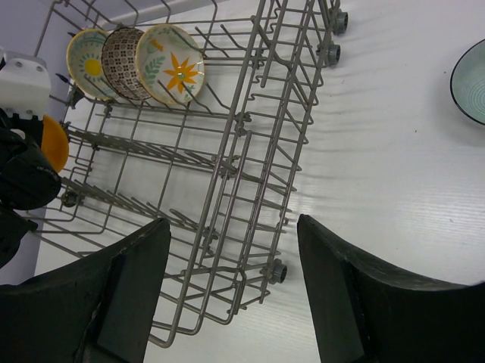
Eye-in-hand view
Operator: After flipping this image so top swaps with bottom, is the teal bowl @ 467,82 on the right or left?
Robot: right
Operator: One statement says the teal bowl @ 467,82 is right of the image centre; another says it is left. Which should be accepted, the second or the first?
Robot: the first
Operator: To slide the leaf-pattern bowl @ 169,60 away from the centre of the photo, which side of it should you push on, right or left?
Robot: right
